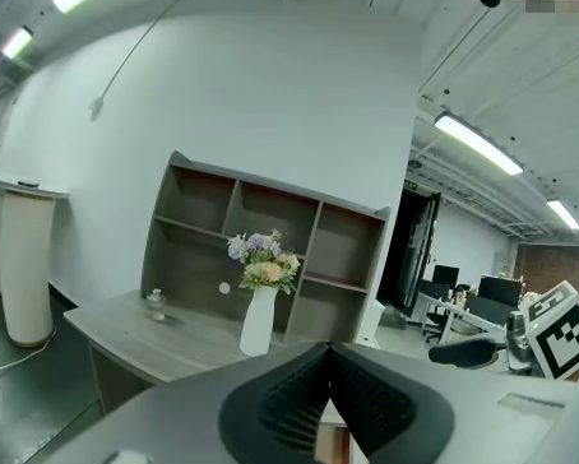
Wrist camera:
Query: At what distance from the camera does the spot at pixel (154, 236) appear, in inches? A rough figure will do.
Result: Its depth is about 28in.
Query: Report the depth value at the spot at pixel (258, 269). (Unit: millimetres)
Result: Maybe 522mm.
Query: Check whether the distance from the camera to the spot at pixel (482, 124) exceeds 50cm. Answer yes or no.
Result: Yes
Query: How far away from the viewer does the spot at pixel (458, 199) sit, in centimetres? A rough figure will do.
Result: Its depth is about 285cm.
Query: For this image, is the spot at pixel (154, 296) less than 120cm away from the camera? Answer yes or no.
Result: Yes
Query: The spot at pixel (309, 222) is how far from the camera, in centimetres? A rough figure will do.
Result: It's about 77cm away.
